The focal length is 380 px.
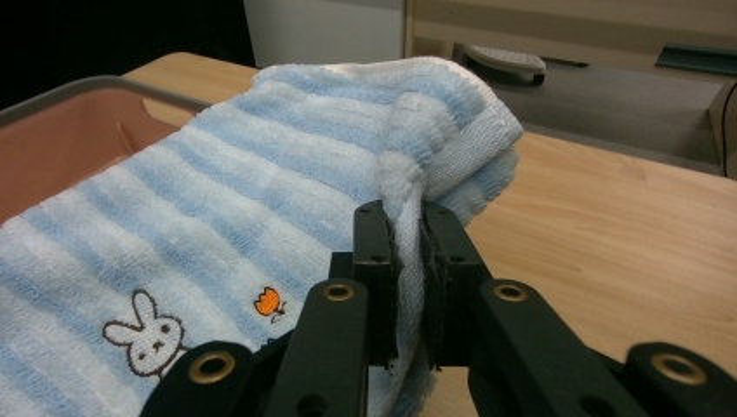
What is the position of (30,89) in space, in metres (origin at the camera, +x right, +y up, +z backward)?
(-0.984, 0.346, -1.096)

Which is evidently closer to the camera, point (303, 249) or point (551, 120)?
point (303, 249)

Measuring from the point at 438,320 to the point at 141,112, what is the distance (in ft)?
1.32

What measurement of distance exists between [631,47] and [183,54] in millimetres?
1205

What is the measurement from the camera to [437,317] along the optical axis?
0.261 feet

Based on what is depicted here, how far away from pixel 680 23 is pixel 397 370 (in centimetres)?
136.9

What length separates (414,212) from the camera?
99 mm

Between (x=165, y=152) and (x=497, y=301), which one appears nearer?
(x=497, y=301)

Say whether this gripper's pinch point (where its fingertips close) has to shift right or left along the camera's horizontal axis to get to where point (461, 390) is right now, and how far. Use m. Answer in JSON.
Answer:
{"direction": "right", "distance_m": 0.049}

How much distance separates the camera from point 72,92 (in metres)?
0.36

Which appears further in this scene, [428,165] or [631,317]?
[631,317]

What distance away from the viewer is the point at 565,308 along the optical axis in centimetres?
26.9

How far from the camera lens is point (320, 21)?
1447 millimetres

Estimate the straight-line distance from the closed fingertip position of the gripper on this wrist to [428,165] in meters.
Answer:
0.02

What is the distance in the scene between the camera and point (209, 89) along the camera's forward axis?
1.765ft

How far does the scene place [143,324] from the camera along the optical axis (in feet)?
0.36

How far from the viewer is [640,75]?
176.7cm

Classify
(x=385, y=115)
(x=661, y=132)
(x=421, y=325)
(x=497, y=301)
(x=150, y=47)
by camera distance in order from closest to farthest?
(x=497, y=301) < (x=421, y=325) < (x=385, y=115) < (x=150, y=47) < (x=661, y=132)

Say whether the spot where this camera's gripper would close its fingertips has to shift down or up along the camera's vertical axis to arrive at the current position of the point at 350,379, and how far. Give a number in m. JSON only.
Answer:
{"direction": "down", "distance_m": 0.016}

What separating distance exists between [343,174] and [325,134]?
0.094ft

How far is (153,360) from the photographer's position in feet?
0.33

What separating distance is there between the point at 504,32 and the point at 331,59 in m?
0.67

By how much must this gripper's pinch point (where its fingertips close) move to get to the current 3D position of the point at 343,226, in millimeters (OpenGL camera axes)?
(-17, 0, -14)

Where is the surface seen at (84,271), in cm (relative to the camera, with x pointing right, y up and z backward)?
(-8.7, -2.0, -11.5)

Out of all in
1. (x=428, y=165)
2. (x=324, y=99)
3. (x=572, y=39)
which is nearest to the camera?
(x=428, y=165)

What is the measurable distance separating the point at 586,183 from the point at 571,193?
26mm

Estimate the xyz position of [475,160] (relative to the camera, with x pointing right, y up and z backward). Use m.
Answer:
(0.033, 0.014, -0.115)
